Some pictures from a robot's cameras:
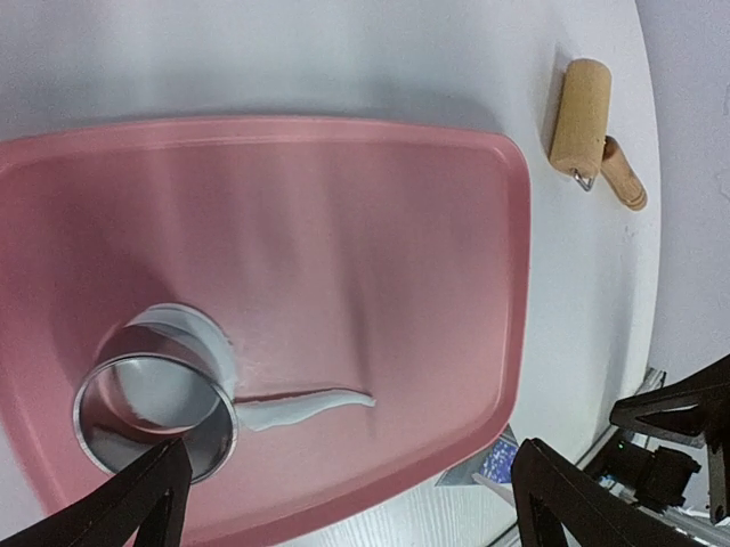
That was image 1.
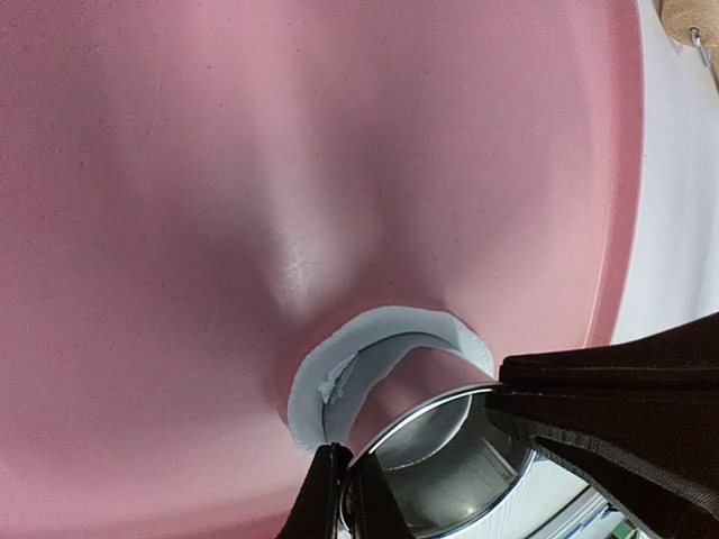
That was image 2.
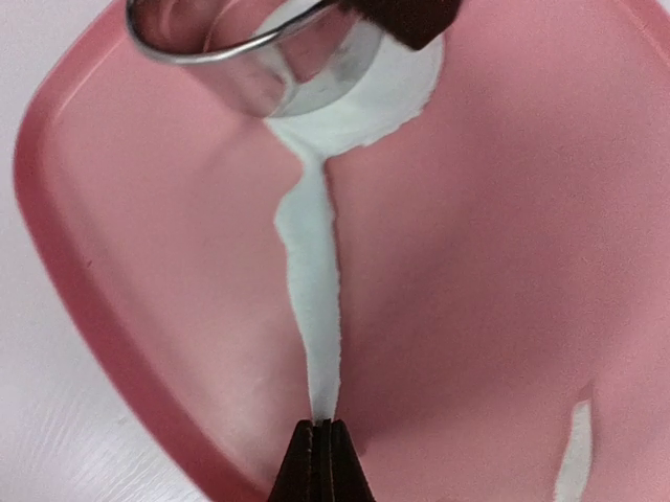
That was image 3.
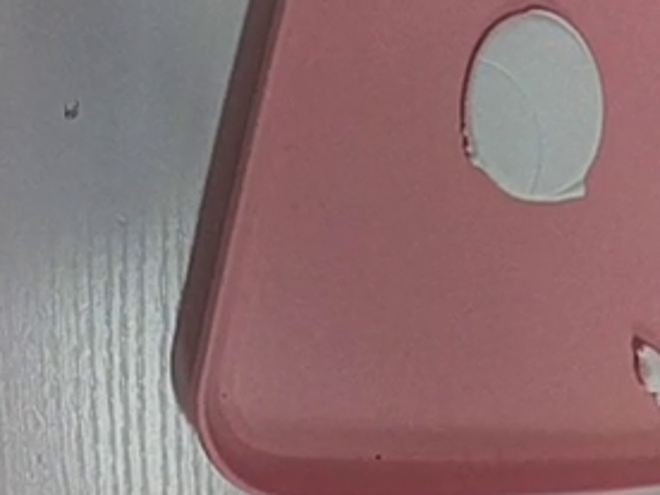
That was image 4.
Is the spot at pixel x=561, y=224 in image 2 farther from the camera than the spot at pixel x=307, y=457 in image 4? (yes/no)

no

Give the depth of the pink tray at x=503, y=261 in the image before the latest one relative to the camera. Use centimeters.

9.0 cm

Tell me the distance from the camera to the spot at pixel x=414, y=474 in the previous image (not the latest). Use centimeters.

9.4 cm

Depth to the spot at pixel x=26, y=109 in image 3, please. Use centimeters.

10.7 cm

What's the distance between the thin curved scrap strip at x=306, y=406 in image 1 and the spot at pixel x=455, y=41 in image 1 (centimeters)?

22.7 cm

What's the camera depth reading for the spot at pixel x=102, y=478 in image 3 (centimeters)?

11.1 cm

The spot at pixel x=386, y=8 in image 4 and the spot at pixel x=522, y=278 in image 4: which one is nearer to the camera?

the spot at pixel x=386, y=8 in image 4

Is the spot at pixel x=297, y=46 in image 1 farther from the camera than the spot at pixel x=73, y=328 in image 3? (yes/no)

yes

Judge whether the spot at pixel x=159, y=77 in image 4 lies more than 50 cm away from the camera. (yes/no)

no

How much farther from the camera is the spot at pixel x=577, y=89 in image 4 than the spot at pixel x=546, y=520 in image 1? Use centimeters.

17.4 cm

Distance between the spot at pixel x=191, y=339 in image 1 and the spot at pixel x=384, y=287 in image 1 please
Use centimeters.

10.1 cm

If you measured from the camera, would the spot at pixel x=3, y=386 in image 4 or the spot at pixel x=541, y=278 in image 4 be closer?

the spot at pixel x=3, y=386 in image 4

